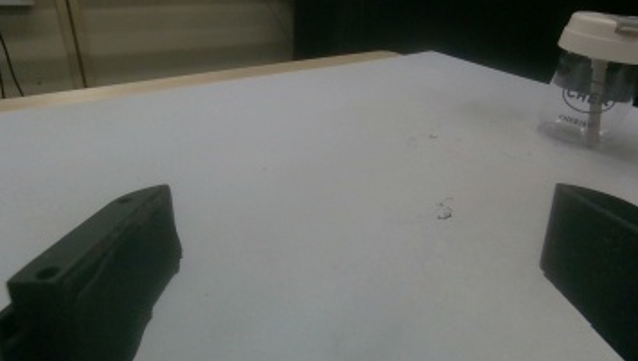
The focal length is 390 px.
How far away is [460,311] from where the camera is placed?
0.190 metres

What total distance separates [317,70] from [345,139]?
0.211 metres

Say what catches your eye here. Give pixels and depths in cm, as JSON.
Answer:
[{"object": "jar", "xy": [604, 76], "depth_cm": 34.3}]

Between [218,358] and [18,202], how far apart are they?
168 millimetres

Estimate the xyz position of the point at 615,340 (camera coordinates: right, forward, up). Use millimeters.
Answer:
(55, 71, -29)

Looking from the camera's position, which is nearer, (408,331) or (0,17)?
(408,331)

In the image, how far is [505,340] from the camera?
177mm

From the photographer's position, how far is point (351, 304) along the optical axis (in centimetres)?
18.7

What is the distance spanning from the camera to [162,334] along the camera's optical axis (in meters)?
0.164

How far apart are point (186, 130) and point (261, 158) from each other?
8.1 centimetres

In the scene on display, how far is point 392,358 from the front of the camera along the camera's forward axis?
164 mm

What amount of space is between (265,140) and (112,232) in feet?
0.864

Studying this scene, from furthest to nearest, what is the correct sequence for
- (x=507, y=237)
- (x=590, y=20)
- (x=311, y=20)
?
(x=311, y=20) > (x=590, y=20) > (x=507, y=237)

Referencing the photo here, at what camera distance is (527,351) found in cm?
17.3

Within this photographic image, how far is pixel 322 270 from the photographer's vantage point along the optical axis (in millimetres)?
206

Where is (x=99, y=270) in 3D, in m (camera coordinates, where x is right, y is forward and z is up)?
(-0.036, 0.064, -0.015)

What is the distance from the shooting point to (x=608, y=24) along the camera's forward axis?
1.059 feet
